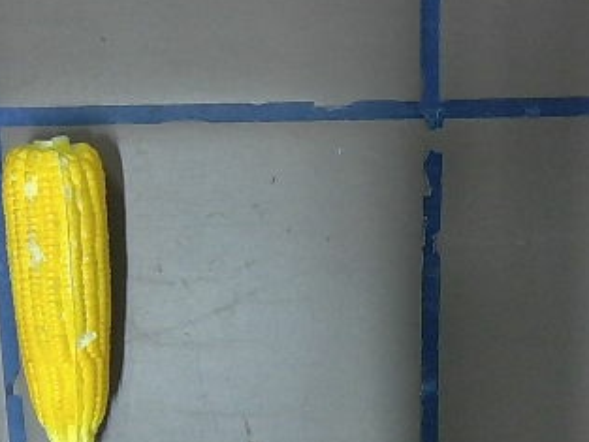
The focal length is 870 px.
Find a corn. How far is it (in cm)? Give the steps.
Location: (55, 190)
Opposite edges: (16, 309), (109, 302)
Size in the image = √((109 - 16)² + (309 - 302)²) = 93 px
True size ≈ 4.8 cm
Depth = focal length · true size / size in the image = 870 · 4.8 / 93 = 44.9 cm
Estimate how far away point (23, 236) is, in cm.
44.1
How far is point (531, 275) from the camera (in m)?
0.483
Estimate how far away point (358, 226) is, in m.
0.480
